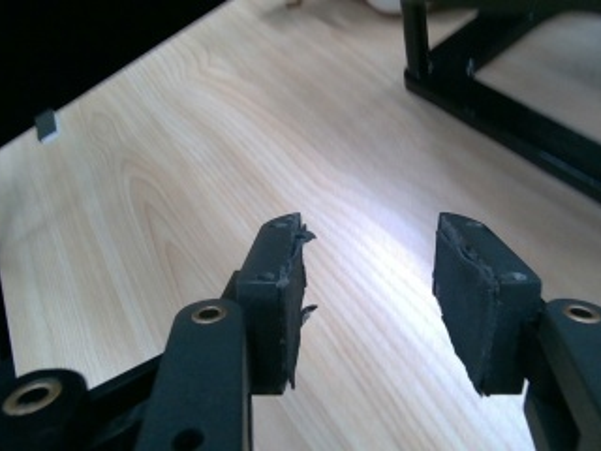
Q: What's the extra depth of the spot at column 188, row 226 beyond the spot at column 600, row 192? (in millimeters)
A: 97
